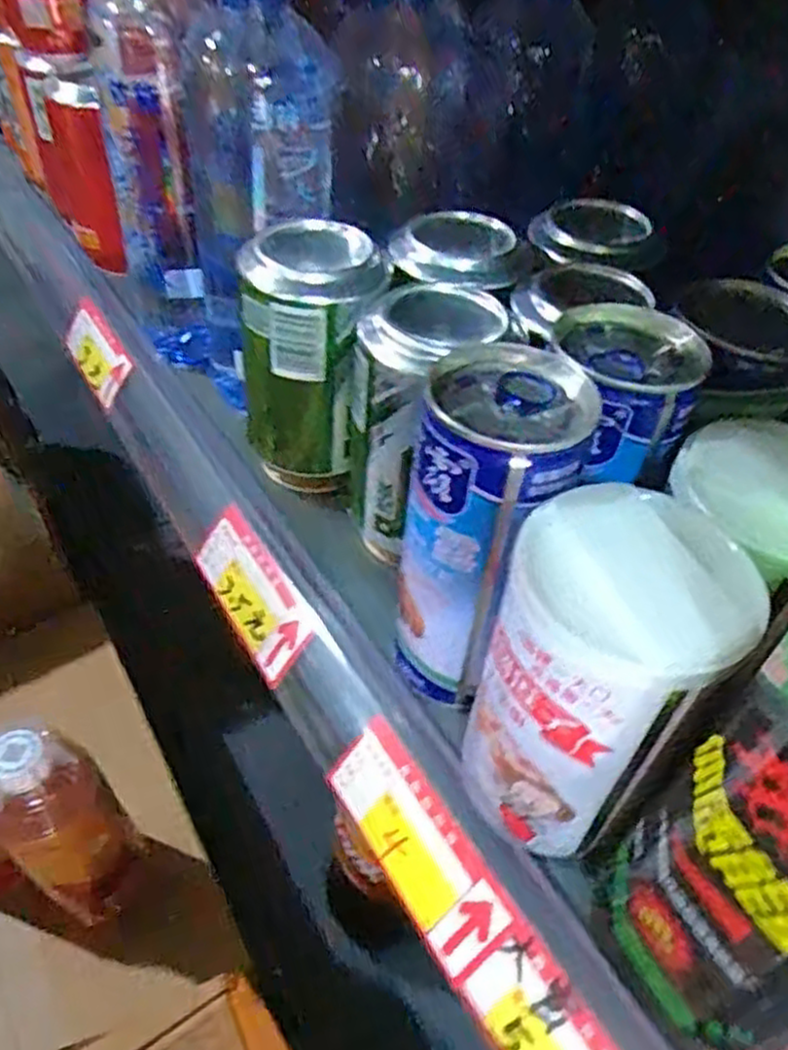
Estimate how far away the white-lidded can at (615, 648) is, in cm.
23.3
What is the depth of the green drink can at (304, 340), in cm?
34.9
